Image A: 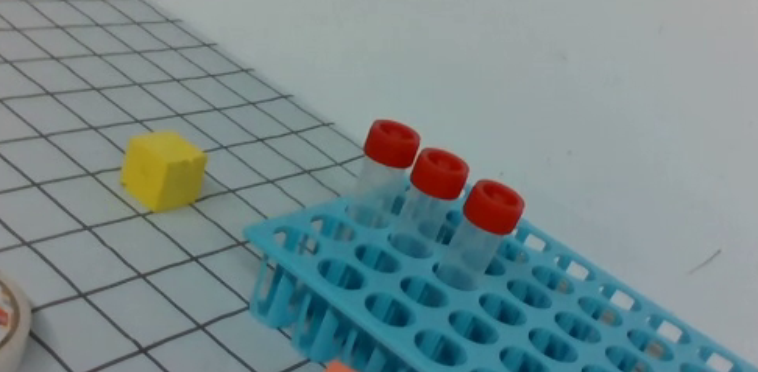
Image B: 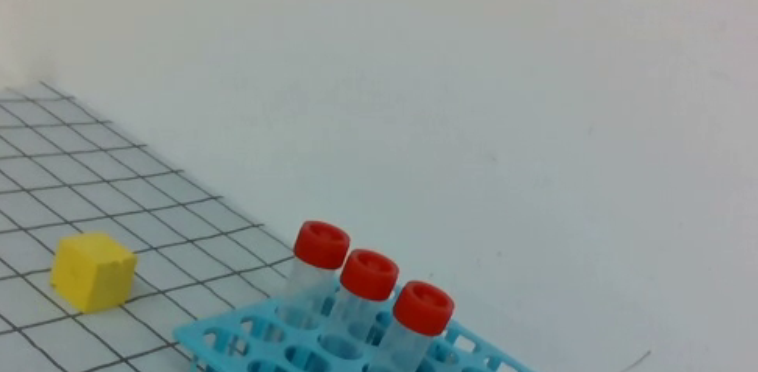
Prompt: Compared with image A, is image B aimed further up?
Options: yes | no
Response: yes

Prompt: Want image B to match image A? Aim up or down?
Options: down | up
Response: down

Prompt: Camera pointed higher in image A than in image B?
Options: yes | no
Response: no

